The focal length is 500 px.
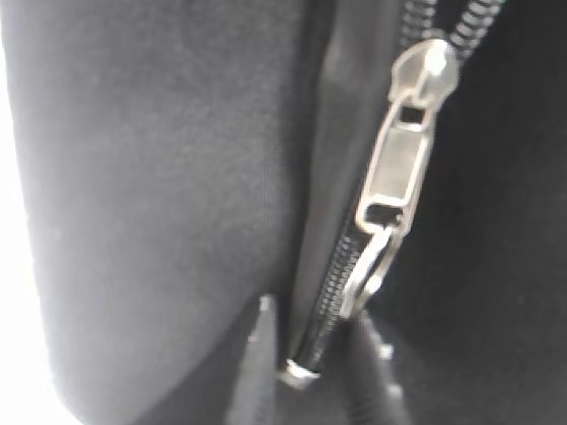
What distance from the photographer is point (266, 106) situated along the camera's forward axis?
9.9 centimetres

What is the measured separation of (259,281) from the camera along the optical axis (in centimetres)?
11.2

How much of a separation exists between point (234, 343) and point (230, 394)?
16 millimetres

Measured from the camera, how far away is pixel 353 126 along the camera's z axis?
0.093 metres

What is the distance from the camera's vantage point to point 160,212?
0.363 ft

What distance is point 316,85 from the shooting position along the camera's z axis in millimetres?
96

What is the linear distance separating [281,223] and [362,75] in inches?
1.38

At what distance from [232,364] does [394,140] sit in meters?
0.048

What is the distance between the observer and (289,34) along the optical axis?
94 mm

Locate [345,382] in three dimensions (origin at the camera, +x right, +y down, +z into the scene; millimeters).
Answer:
(14, 39, 117)

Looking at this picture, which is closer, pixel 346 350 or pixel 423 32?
pixel 423 32

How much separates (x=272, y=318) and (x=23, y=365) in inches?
3.98

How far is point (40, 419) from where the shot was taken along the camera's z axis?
15.5 cm

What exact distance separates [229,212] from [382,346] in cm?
4.1

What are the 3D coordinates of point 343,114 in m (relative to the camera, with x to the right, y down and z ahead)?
(0.011, -0.019, 0.094)

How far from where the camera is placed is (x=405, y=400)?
0.077 meters

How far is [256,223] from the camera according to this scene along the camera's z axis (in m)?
0.108

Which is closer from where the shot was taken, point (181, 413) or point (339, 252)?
point (181, 413)

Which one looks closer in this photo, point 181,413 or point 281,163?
point 181,413

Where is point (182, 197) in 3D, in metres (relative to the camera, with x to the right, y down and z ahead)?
(-0.022, -0.003, 0.108)
